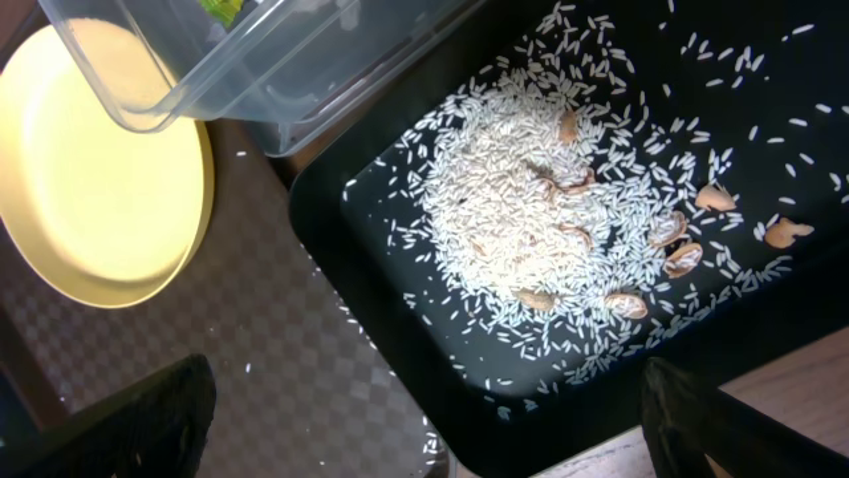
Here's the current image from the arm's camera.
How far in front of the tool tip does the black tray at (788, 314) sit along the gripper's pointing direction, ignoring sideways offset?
82mm or so.
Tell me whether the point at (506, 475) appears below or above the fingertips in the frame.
The point at (506, 475) appears below the fingertips in the frame.
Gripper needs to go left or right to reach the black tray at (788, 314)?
Going by the photo, right.
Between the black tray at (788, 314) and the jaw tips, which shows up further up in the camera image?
In the camera image, the black tray at (788, 314) appears further up.
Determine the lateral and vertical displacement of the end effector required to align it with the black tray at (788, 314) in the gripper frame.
It's 157mm right and 35mm down in the gripper's frame.
